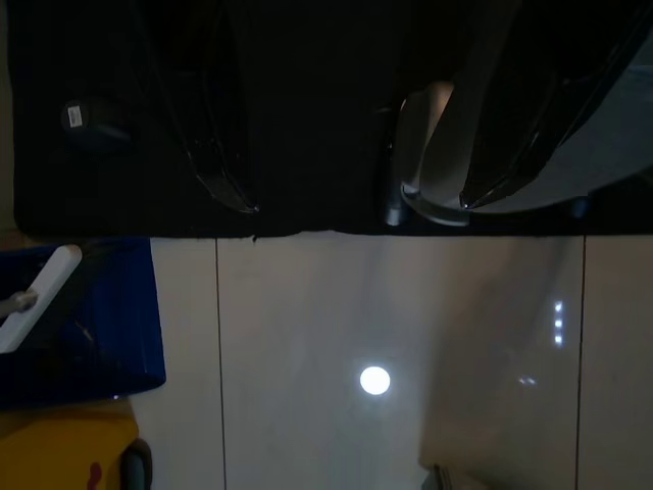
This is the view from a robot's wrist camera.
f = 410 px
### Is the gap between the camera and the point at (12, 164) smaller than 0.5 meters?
no

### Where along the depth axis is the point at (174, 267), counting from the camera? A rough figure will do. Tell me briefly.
Approximately 0.71 meters.

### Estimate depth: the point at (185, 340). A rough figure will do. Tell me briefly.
Estimated at 0.72 meters.

